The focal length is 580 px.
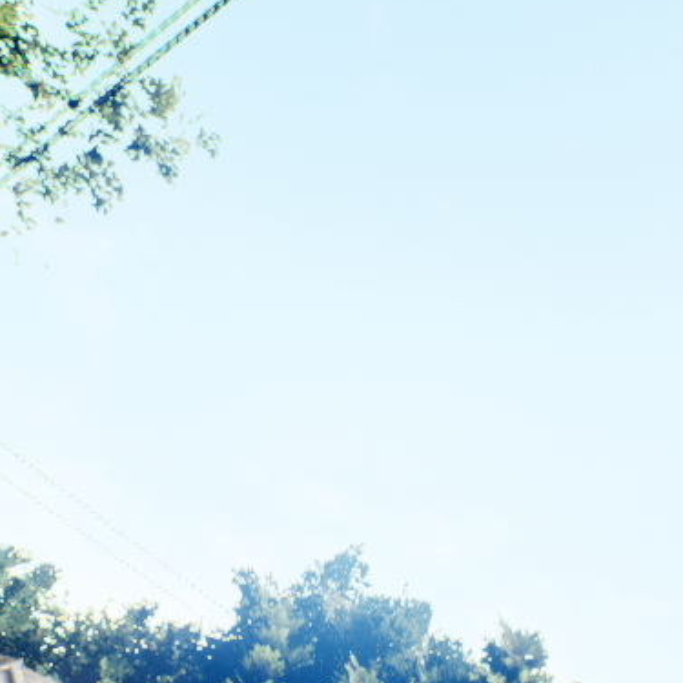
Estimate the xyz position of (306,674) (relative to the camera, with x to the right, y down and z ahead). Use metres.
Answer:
(-1.26, 12.23, 19.65)

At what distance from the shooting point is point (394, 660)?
794 inches

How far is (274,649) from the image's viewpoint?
60.8ft

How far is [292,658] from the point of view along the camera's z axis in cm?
1790

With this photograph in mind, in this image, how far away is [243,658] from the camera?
17.9 m

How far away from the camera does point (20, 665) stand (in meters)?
37.1

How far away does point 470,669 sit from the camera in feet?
61.5

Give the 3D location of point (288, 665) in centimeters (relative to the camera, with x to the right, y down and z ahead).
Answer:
(-182, 1123, 1860)

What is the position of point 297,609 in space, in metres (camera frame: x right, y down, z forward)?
(-1.81, 11.21, 22.74)

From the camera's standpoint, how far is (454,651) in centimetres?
2116

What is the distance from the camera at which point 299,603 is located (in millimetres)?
22322

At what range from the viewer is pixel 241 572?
23582 millimetres
